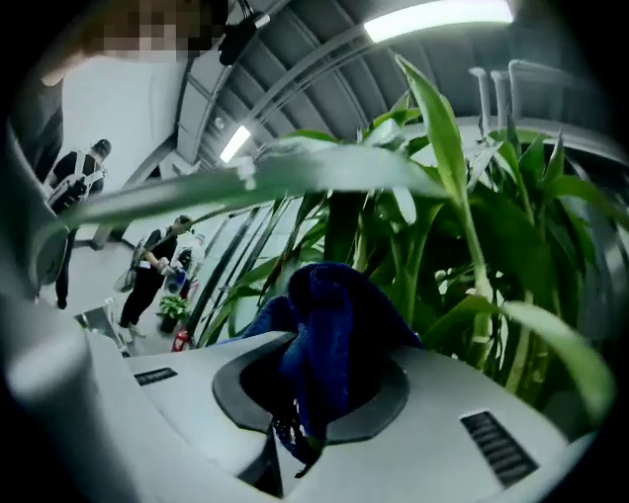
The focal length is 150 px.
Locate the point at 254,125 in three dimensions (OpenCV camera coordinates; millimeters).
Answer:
(-1040, -2184, 2062)

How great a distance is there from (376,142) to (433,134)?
0.219 feet

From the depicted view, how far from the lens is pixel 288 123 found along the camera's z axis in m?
1.871

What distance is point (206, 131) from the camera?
2.397 meters

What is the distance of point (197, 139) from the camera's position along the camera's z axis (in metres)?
2.296

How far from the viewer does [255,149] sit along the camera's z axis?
258.1cm

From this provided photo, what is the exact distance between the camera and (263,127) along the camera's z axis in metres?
2.062

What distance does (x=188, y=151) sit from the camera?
2752 millimetres

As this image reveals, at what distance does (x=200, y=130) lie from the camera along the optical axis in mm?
2060

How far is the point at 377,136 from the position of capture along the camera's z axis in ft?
0.505

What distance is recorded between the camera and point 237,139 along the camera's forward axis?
2107mm

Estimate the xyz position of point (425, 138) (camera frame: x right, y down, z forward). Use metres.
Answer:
(0.237, -0.241, 0.231)

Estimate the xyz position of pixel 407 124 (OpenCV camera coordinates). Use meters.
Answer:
(1.105, -1.515, 1.286)
